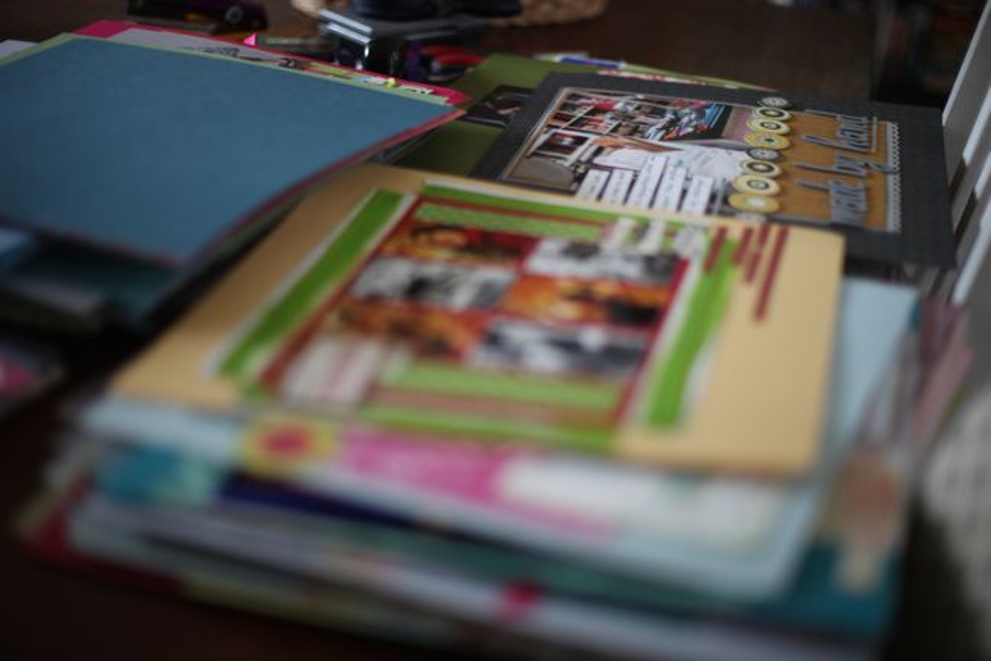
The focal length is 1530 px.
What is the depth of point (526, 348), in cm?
68.6
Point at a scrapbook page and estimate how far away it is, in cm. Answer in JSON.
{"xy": [518, 325], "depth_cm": 70.4}
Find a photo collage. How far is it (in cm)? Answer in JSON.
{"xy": [487, 306], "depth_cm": 72.0}
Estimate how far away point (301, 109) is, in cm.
87.2
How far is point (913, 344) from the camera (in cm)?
72.1
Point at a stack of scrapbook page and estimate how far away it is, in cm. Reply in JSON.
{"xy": [738, 161], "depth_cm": 92.6}
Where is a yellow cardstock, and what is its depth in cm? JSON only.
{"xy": [729, 397], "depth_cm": 65.4}
